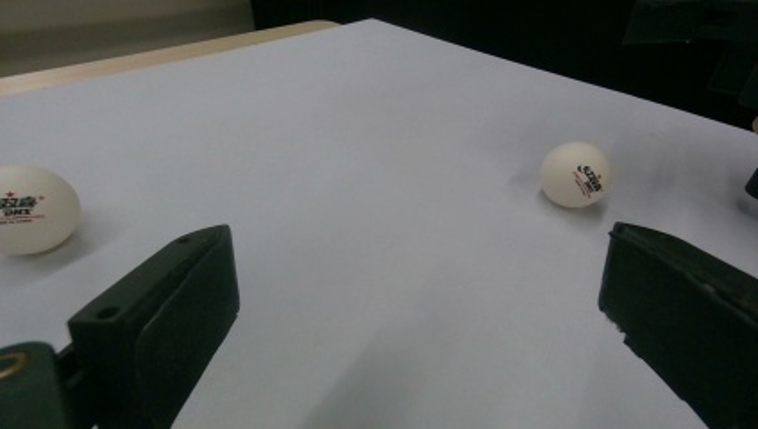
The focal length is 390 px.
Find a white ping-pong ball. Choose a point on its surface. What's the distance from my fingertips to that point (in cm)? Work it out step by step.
Where the fingertips would meet: at (412, 240), depth ≈ 11.4 cm
White ping-pong ball: at (40, 210), depth ≈ 16.2 cm
Ahead = object depth - fingertip depth = 16.2 - 11.4 = 4.8 cm
Right of the fingertips ≈ -15.2 cm
Down from the fingertips ≈ -0.9 cm
Total distance = √(ahead² + right² + down²) = √(4.8² + (-15.2)² + (-0.9)²) = 16.0 cm
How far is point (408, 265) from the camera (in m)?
0.195
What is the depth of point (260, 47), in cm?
41.8
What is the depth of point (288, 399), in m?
0.140
